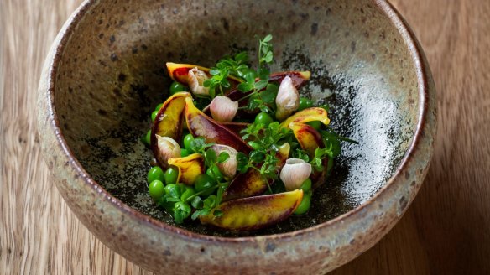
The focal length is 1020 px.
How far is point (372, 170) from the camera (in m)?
0.523
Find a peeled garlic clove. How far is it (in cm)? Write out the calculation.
Location: (287, 99)
Opposite edges: (284, 119), (289, 77)
Size in the image = sqrt((289 - 284)**2 + (119 - 77)**2) = 42 px
Real size ~ 2.2 cm
Depth = focal length * real size / size in the image = 1020 * 2.2 / 42 = 53.4 cm
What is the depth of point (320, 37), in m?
0.570
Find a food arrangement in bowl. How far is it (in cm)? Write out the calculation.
Location: (238, 143)
Opposite edges: (154, 160), (354, 142)
Size in the image = sqrt((354 - 154)**2 + (160 - 142)**2) = 201 px
Real size ~ 10.1 cm
Depth = focal length * real size / size in the image = 1020 * 10.1 / 201 = 51.3 cm
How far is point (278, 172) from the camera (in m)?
0.509
